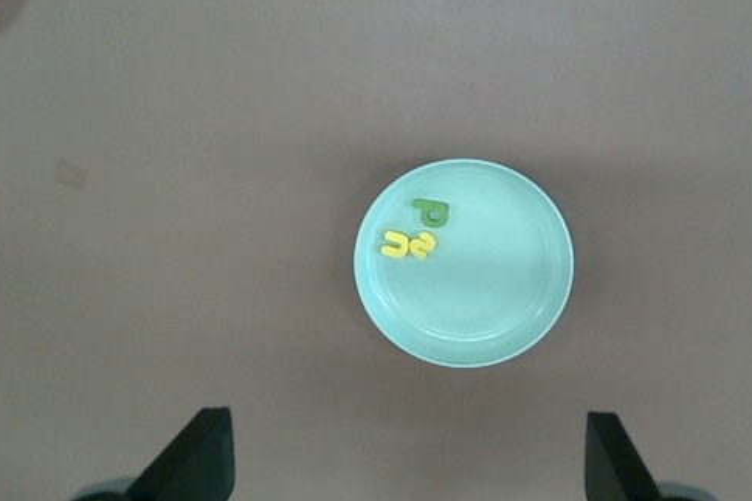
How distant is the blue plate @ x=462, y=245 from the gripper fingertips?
The gap from the gripper tips to the blue plate @ x=462, y=245 is around 401 mm.
